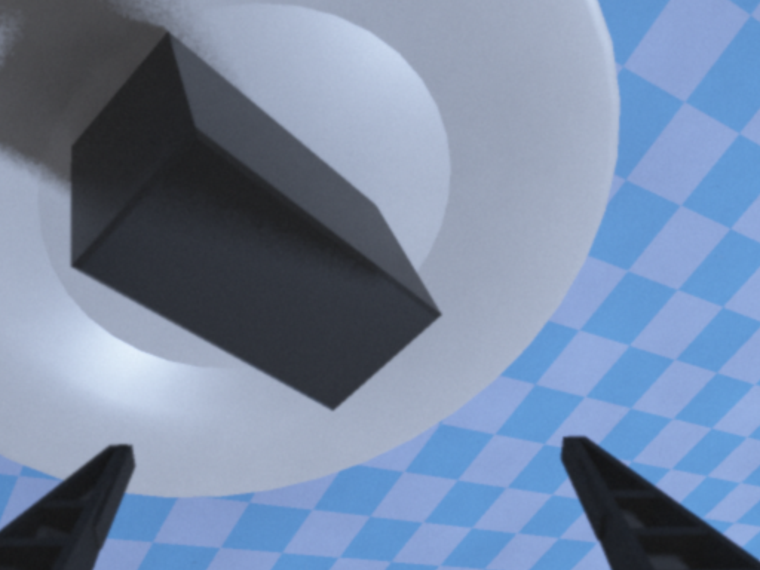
The left-right offset of the block at (239, 232) with respect to the end effector is 21 millimetres to the left.
For alignment with pixel (593, 408), the direction of travel is right.
The alignment correction needed for the plate at (331, 54) in the end effector's frame is 3 millimetres to the left and 61 millimetres up.
Pixel (276, 276) lies to the gripper's left.
